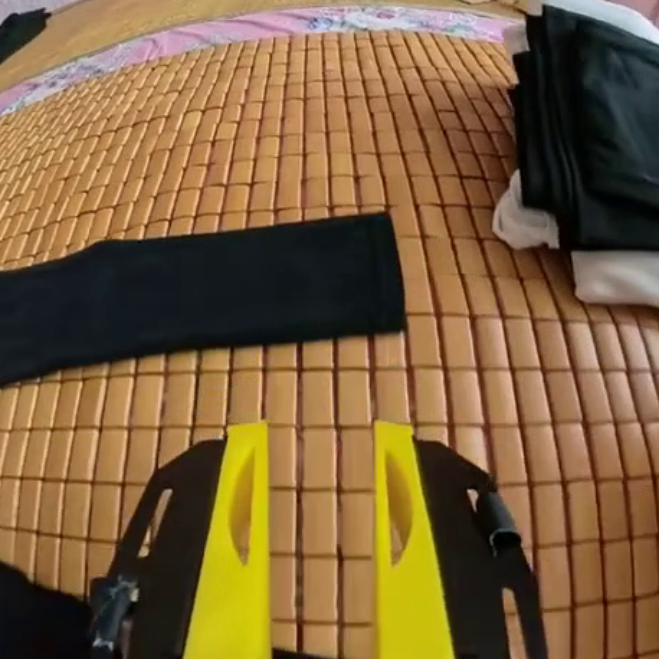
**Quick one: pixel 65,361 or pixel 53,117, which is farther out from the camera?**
pixel 53,117

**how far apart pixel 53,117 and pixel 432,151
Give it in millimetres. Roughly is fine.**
about 546 mm

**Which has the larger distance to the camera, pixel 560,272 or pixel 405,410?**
pixel 560,272

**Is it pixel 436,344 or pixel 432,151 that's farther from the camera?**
pixel 432,151

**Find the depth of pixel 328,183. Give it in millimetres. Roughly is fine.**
about 342 mm

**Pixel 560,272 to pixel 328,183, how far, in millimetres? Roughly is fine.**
about 198 mm

